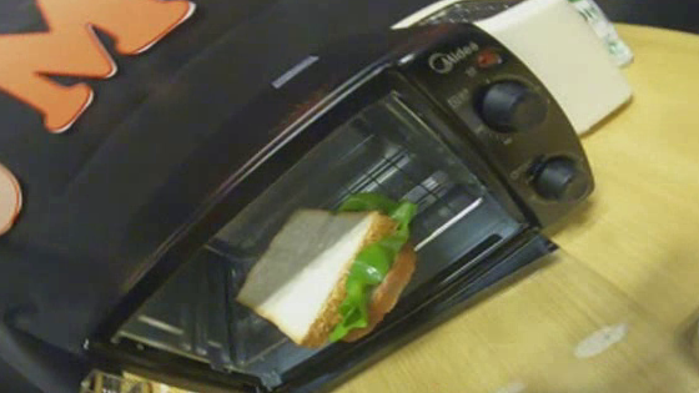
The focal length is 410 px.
depth of the surface at <552, 20>
Reply in plain English.
Answer: The distance between the lens and the surface at <552, 20> is 26.4 centimetres.
Can you estimate how far the surface at <552, 20> is from the surface at <459, 145>? Reply in plain English.
Answer: The surface at <459, 145> and the surface at <552, 20> are 16.8 centimetres apart.
Verify: the surface at <582, 157> has smaller depth from the camera than the surface at <73, 203>.
Answer: Yes.
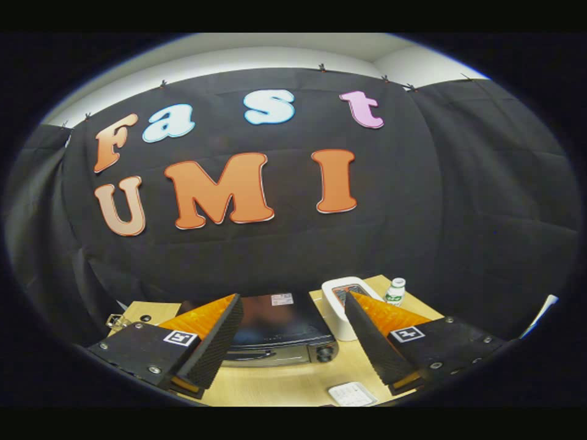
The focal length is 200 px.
depth of the surface at <211, 123>
Reply in plain English.
Answer: The distance between the lens and the surface at <211, 123> is 60.0 centimetres.
Can you estimate how far the surface at <161, 167> is from the surface at <205, 135>? Reply in plain English.
Answer: The surface at <205, 135> and the surface at <161, 167> are 21.1 centimetres apart.
Verify: the surface at <161, 167> has smaller depth from the camera than the surface at <249, 346>.
Answer: No.
